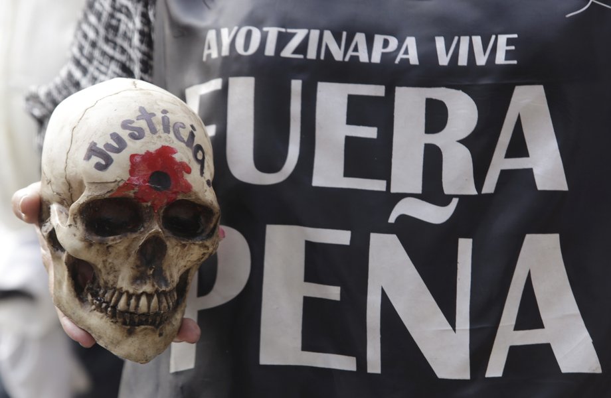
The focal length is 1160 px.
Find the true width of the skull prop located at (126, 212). 11.0 centimetres
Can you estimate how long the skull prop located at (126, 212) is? 17.5 centimetres
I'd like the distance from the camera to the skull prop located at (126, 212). 73.1 centimetres
